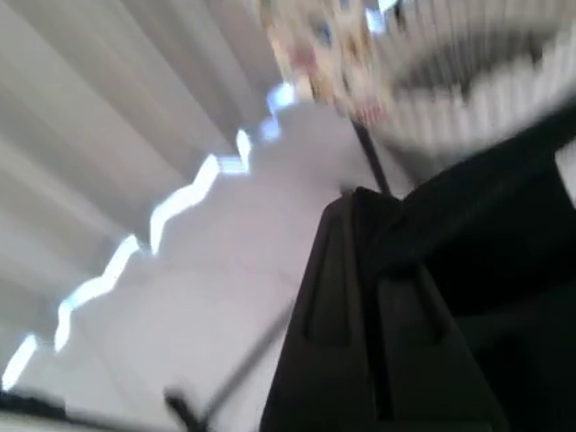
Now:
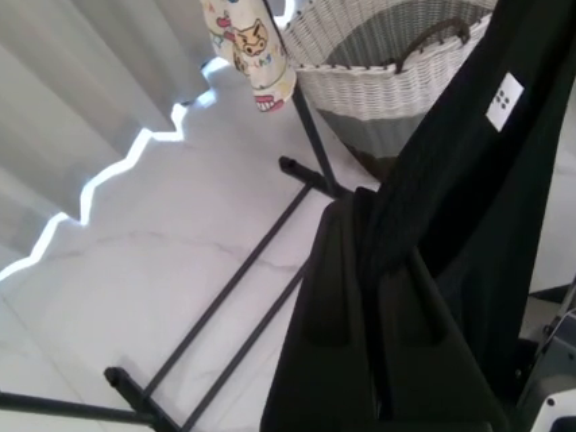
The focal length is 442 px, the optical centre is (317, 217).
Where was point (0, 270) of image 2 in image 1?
[75, 289]
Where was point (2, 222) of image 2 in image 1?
[81, 247]
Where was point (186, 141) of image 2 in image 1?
[252, 174]
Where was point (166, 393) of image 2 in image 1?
[223, 420]
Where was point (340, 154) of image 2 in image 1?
[403, 185]
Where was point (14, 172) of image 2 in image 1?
[94, 201]
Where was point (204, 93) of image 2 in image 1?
[270, 127]
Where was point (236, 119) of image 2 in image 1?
[300, 152]
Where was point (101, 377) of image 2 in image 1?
[161, 399]
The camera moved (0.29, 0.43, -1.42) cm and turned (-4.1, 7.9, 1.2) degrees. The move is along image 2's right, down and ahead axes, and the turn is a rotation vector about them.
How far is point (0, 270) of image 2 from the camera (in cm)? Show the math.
In image 1: (75, 289)
Lens distortion: small
Corrected for the turn = (75, 289) rotated by (4.1, -7.9, -1.2) degrees = (-7, 268)
Shift in x = -7 - 0 = -7 px, too small to triangulate
Depth ~ 131.0 cm
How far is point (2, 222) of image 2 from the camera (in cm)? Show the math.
In image 1: (81, 247)
Lens distortion: small
Corrected for the turn = (81, 247) rotated by (4.1, -7.9, -1.2) degrees = (-3, 223)
Shift in x = -3 - 2 = -5 px, too small to triangulate
Depth ~ 124.1 cm
